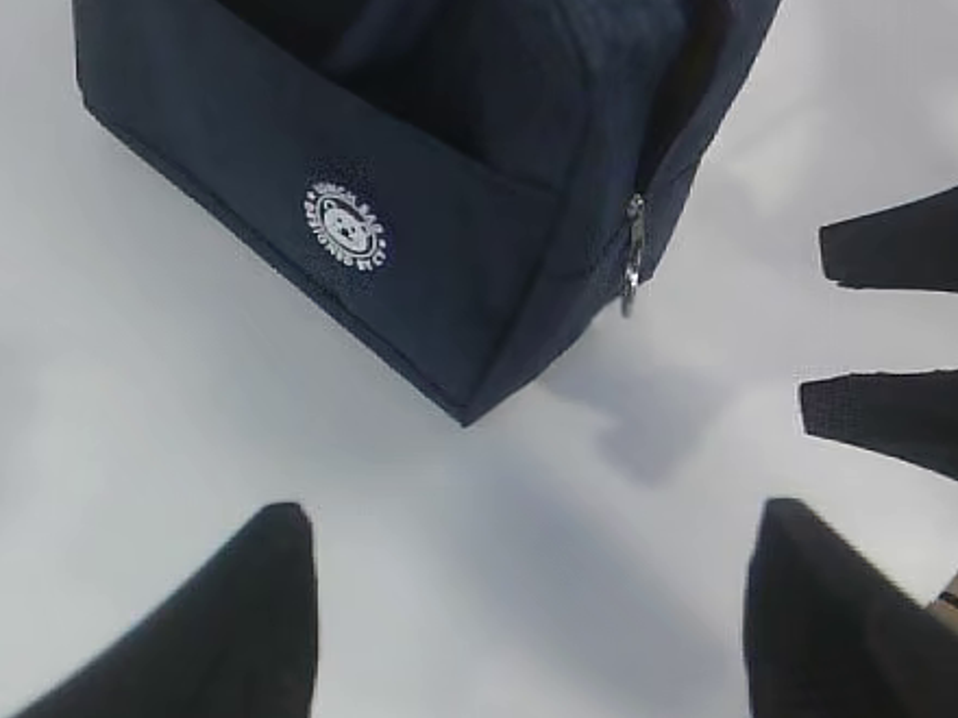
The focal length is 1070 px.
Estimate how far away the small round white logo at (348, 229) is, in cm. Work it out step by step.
Actual span ≈ 3.5 cm
Edges: (308, 189), (382, 263)
Span in pixels = √((382 − 308)² + (263 − 189)²) = 105 px
Distance = focal length × actual span ÷ span in pixels = 1070 × 3.5 ÷ 105 = 35.7 cm
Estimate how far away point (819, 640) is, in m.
0.095
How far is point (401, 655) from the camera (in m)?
0.368
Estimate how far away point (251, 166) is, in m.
0.375
